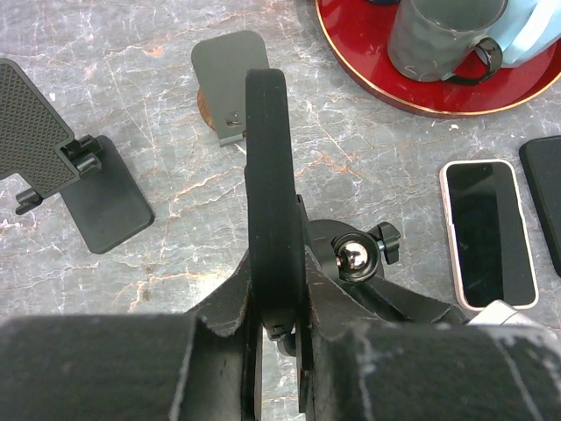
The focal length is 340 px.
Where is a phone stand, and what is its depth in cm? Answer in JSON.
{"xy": [84, 170], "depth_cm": 27.5}
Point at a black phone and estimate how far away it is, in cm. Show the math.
Position in the image: (486, 224)
Edges: (448, 241), (525, 229)
Apparent span = √((525 − 448)² + (241 − 229)²) = 78 px
Real span ≈ 7.7 cm
Depth = focal length × real span / apparent span = 340 × 7.7 / 78 = 33.6 cm
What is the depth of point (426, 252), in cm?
34.6
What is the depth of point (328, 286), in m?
0.098
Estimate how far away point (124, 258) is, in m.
0.345
